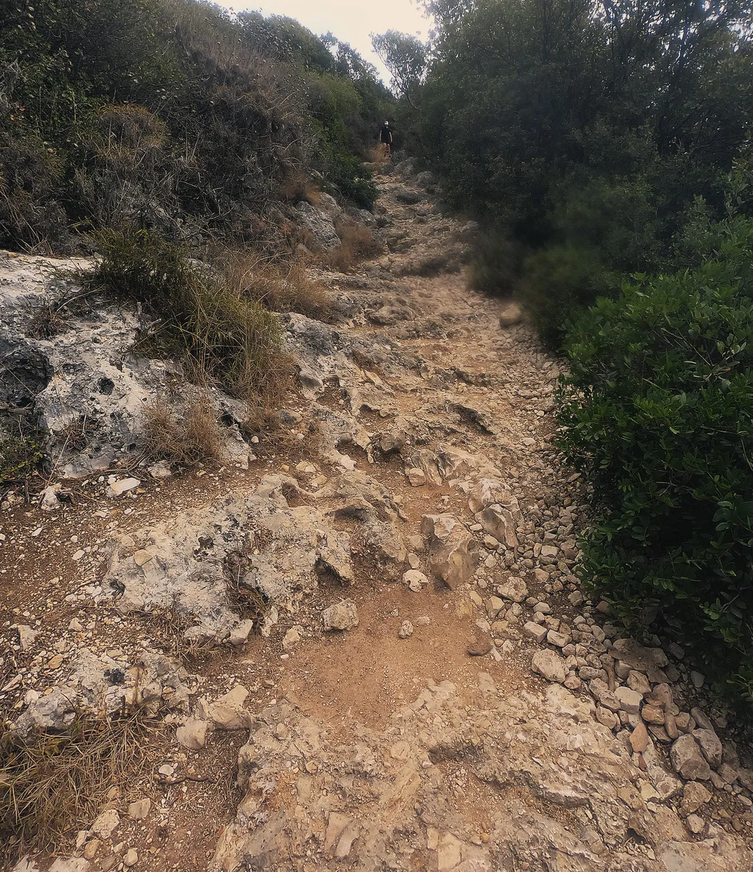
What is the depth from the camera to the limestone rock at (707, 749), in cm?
231.8
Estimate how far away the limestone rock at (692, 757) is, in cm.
226.4
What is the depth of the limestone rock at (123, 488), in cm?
325.6
